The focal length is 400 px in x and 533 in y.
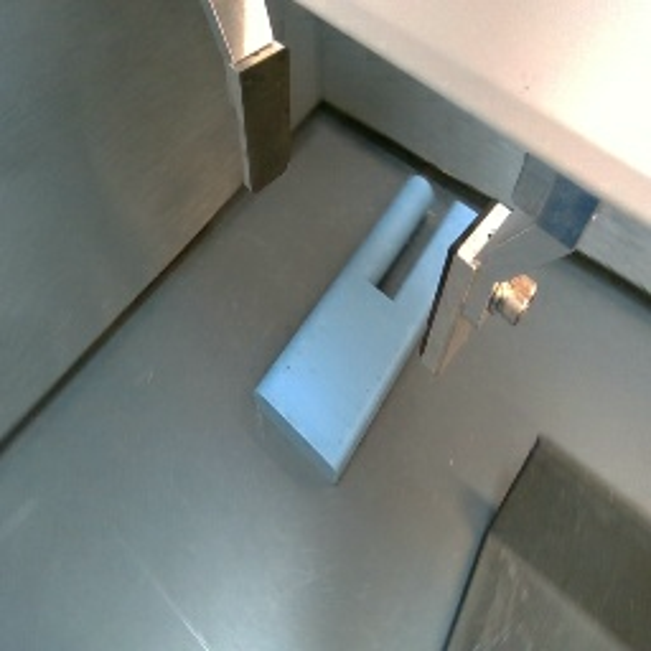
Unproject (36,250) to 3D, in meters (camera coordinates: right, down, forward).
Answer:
(-0.144, -0.030, 0.202)

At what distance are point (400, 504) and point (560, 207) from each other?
0.441 ft

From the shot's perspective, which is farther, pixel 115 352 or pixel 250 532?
pixel 115 352

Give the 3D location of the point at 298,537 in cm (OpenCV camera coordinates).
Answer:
(-0.9, 7.3, 18.5)

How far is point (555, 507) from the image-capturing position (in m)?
0.17

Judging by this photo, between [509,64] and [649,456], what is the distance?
211 mm

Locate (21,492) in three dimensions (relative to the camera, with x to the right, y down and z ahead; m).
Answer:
(-0.145, 0.060, 0.193)

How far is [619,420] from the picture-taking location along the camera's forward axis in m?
0.21

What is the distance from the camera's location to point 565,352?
22.6 centimetres

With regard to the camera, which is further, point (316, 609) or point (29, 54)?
point (29, 54)

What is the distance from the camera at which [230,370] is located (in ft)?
0.72

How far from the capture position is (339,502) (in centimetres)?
19.2

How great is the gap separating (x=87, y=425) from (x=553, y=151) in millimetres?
223

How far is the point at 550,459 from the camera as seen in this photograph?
16.3 cm

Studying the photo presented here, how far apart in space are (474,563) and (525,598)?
22mm

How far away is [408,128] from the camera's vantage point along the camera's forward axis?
0.28 meters

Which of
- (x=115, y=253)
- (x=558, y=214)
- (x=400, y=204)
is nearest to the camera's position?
(x=558, y=214)

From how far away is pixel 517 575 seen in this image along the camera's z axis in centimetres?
17.2

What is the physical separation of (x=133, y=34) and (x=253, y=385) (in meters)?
0.17

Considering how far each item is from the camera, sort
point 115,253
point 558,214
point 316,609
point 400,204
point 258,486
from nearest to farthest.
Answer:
point 558,214 < point 316,609 < point 258,486 < point 115,253 < point 400,204

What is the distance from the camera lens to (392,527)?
0.19 meters

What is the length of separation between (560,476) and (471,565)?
4.9cm

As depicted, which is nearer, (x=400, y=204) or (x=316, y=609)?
(x=316, y=609)
